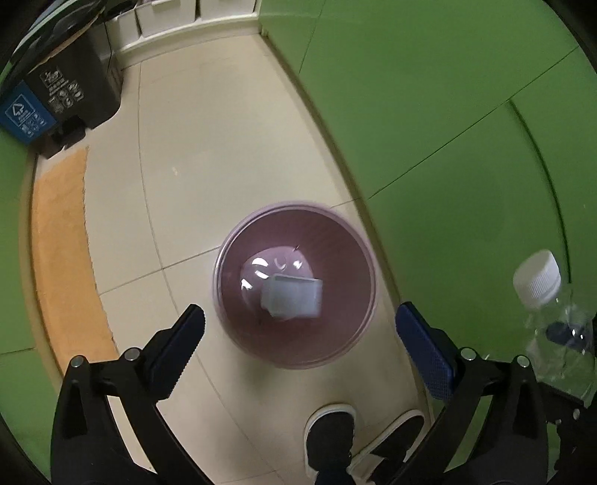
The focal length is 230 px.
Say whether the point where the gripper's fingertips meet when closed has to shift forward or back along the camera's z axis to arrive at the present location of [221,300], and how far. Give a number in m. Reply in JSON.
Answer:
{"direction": "forward", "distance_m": 0.110}

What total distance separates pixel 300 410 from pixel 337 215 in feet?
1.462

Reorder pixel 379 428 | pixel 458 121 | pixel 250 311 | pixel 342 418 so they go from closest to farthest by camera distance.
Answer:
pixel 458 121 < pixel 250 311 < pixel 342 418 < pixel 379 428

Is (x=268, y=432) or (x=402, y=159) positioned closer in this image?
(x=402, y=159)

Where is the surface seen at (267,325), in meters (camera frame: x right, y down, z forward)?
(-0.053, 0.144, 0.377)

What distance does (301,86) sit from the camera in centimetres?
53.8

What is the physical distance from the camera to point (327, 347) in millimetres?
295

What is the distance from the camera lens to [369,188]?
451 mm

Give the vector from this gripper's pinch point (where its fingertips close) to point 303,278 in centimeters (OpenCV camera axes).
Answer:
(1.0, 2.9, 27.0)

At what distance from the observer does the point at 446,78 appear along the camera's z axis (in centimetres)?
18.7

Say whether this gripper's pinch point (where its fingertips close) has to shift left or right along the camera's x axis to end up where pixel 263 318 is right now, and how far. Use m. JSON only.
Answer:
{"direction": "left", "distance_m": 0.060}

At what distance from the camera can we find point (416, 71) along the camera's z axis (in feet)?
0.728

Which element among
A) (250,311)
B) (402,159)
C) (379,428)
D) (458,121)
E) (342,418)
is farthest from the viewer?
(379,428)

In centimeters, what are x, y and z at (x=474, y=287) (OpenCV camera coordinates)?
(26.8, 6.9, 27.0)

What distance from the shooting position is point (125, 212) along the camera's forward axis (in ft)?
1.367

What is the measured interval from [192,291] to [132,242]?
0.594 ft

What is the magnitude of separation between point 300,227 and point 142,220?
0.357 meters

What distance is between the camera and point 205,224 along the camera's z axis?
45.5 centimetres

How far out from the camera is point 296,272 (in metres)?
0.409

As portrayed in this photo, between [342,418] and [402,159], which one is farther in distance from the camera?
[342,418]

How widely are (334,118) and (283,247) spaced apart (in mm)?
314

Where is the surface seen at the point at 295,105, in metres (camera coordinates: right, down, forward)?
(-0.007, -0.380, 0.559)

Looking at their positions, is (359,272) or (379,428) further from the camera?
(379,428)

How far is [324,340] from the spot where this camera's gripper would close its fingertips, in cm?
22.0

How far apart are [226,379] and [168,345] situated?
43.0cm

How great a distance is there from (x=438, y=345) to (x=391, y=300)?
1.607ft

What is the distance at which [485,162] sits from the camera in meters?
0.194
